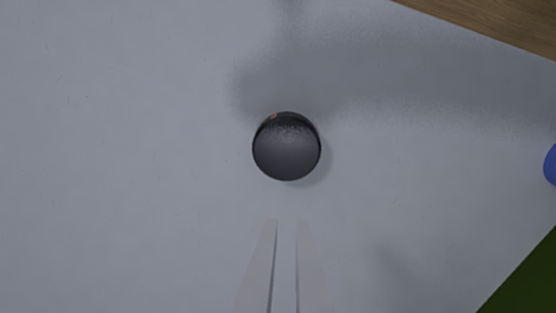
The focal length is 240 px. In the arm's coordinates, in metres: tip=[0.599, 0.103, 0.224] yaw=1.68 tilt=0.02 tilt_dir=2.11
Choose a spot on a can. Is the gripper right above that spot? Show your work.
Can: at (286, 146)
Going straight down, the gripper lands at: (288, 144)
Error right in the image ≈ -0.003 m
Error up in the image ≈ -0.003 m
Image right, in the arm's axes = (cos(yaw), sin(yaw)) = (cos(1.68), sin(1.68)) = (-0.109, 0.994)
Image up, in the arm's axes = (-sin(yaw), cos(yaw)) = (-0.994, -0.109)
Move = error right * image right + error up * image up = -0.003 * (-0.109, 0.994) + (-0.003) * (-0.994, -0.109) = (0.003, -0.003) m
Target = tip + move = (0.599, 0.103) + (0.003, -0.003) = (0.602, 0.100) m
Distance to move = sqrt(0.003^2 + (-0.003)^2) = 0.004 m
Lined up (within 0.02 m)? 0.004 < 0.02, so yes
